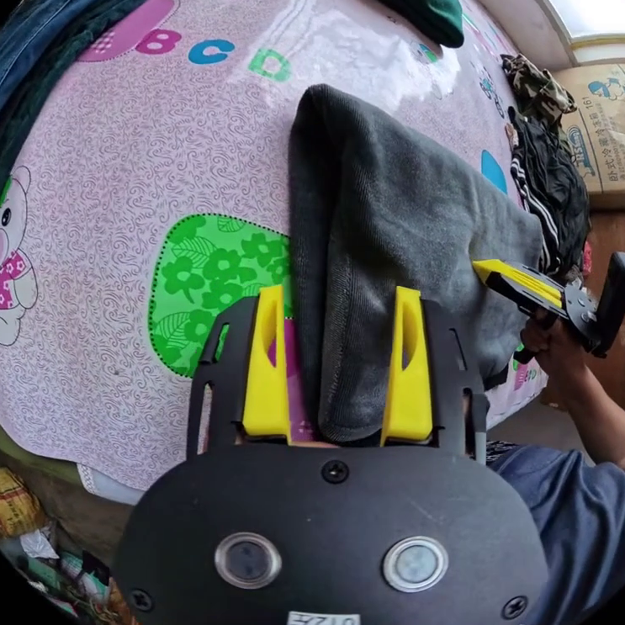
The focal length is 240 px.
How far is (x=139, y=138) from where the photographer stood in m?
0.122

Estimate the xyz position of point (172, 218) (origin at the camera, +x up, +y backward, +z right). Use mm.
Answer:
(64, -143, -100)

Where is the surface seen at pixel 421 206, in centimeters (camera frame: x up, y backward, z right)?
(9.7, -19.1, 10.0)

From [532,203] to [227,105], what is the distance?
2.485 ft

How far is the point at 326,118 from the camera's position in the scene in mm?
147

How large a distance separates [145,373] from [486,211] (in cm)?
42.1

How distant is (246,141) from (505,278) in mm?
319

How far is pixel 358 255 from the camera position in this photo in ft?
0.577

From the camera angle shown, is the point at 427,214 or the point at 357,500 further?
the point at 427,214

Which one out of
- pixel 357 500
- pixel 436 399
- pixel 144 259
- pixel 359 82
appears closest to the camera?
pixel 357 500

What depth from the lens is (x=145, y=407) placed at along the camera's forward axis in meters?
0.151

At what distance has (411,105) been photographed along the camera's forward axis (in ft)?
0.738

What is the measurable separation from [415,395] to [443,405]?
0.033 ft

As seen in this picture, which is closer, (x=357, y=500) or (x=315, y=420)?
(x=357, y=500)

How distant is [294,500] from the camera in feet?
0.147

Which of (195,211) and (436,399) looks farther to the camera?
(195,211)

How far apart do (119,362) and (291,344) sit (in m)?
0.138

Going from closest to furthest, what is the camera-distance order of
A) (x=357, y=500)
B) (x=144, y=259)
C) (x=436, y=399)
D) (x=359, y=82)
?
(x=357, y=500) < (x=436, y=399) < (x=144, y=259) < (x=359, y=82)

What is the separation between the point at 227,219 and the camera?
0.540 feet

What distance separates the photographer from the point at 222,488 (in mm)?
46

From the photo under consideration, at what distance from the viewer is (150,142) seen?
0.125 meters

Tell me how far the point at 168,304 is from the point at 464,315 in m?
0.317

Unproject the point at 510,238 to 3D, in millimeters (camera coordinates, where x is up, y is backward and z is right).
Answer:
(123, -309, 343)
